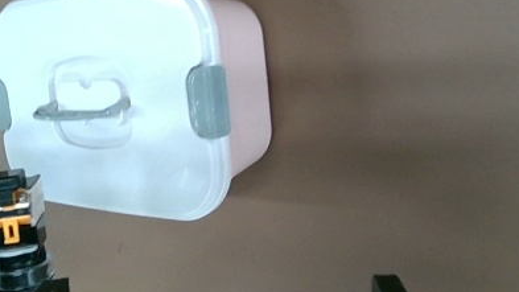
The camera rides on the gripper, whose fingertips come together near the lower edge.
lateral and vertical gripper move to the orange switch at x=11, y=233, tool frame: Left: 6.1 inches / down: 2.1 inches.
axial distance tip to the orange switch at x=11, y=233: 7.2 inches.
